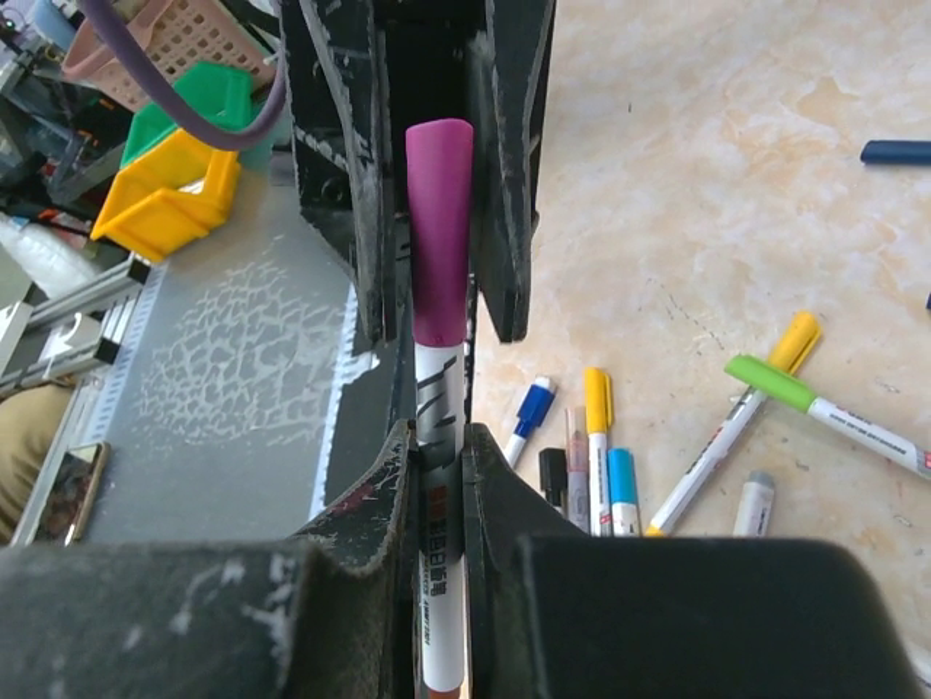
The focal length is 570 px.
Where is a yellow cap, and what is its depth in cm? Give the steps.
Pixel: (600, 404)
Opposite edges: (597, 368), (600, 432)
Size in pixels = √((600 − 597)² + (432 − 368)²) = 64 px
Physical size ≈ 3.9 cm
Distance = focal length × physical size / size in pixels = 570 × 3.9 / 64 = 34.7 cm
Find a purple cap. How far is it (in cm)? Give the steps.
Pixel: (438, 144)
Opposite edges: (440, 120), (440, 345)
Size in pixels = 345 − 120 = 225 px
Physical size ≈ 4.0 cm
Distance = focal length × physical size / size in pixels = 570 × 4.0 / 225 = 10.1 cm
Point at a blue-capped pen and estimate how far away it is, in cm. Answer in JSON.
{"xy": [541, 393], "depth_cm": 35.0}
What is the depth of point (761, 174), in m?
0.349
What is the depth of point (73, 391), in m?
0.726
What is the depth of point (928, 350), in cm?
26.2
